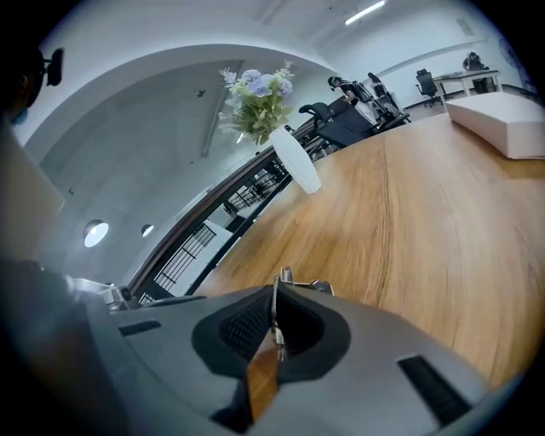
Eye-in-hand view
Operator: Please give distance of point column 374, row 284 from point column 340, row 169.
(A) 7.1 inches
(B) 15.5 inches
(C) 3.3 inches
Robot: (B) 15.5 inches
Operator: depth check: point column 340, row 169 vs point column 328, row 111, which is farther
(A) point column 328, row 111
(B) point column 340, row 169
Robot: (A) point column 328, row 111
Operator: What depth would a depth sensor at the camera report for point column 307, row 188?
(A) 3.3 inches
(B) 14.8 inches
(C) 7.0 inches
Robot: (B) 14.8 inches
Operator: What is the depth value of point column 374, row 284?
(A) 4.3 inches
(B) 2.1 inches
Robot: (A) 4.3 inches
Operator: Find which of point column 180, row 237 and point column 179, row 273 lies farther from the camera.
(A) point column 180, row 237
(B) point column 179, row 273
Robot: (B) point column 179, row 273
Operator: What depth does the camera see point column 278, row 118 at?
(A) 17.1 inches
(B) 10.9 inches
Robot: (B) 10.9 inches
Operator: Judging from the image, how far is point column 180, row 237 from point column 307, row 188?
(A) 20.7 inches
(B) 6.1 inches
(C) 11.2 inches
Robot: (A) 20.7 inches
